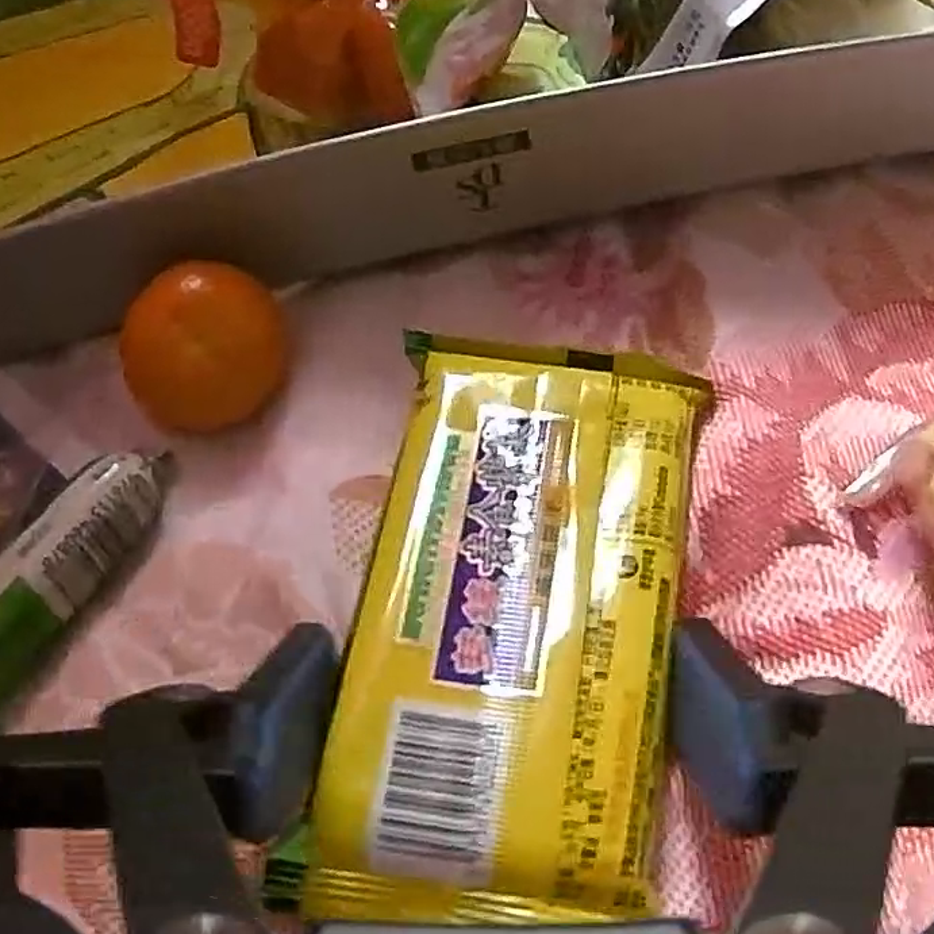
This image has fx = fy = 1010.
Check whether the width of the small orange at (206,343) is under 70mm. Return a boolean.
True
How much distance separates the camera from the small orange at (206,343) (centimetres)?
18.6cm
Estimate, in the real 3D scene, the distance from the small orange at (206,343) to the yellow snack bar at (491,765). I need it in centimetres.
9.8cm
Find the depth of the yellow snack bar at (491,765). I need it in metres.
0.133m
